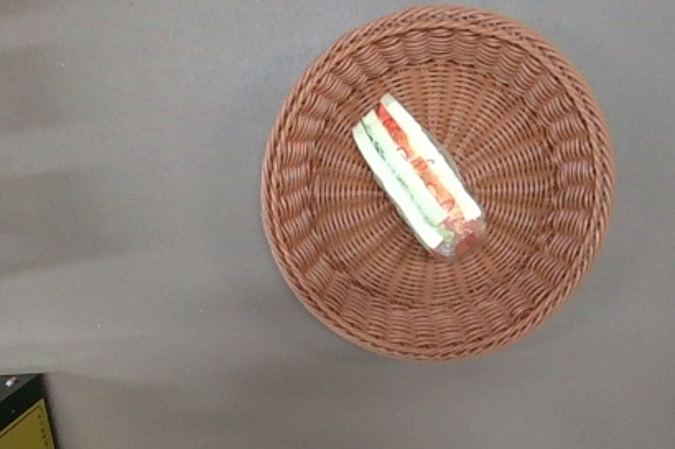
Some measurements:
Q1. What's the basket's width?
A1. 11.5 inches

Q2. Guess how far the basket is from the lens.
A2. 22.9 inches

